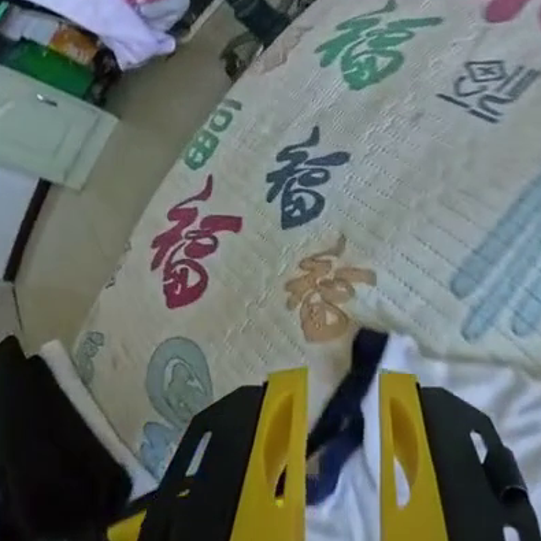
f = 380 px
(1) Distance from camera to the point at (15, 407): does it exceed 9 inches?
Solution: yes
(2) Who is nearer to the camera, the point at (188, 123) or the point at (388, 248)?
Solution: the point at (388, 248)
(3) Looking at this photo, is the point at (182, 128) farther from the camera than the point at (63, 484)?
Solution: yes
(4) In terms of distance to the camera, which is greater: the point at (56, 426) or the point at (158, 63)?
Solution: the point at (158, 63)
